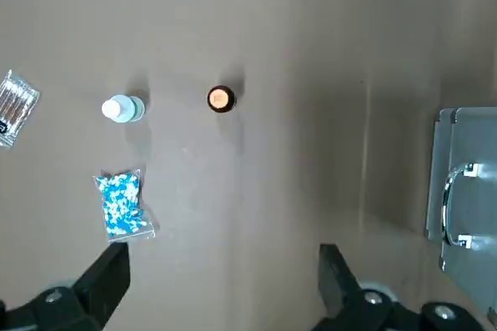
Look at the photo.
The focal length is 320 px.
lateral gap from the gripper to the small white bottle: 19.2 cm to the left
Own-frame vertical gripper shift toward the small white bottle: Up
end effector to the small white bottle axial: 36.8 cm
